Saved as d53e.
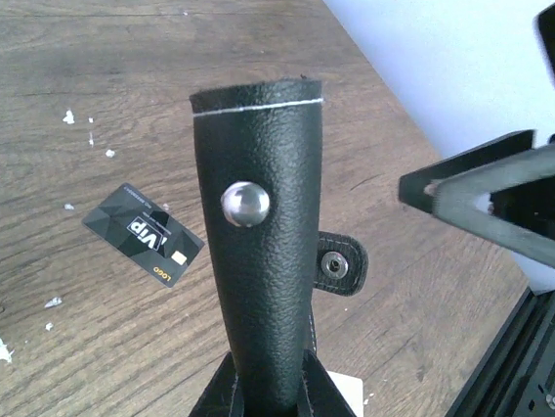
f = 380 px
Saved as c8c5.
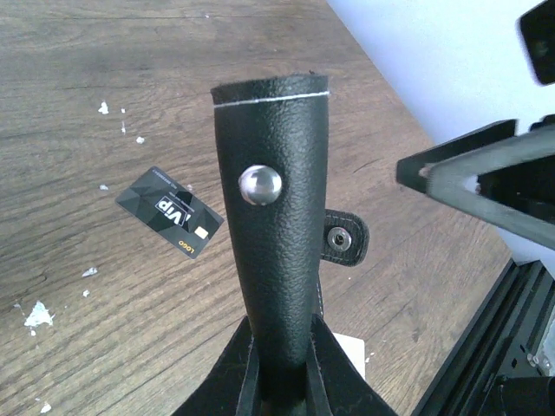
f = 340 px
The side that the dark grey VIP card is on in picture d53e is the left.
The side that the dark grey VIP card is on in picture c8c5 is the left.
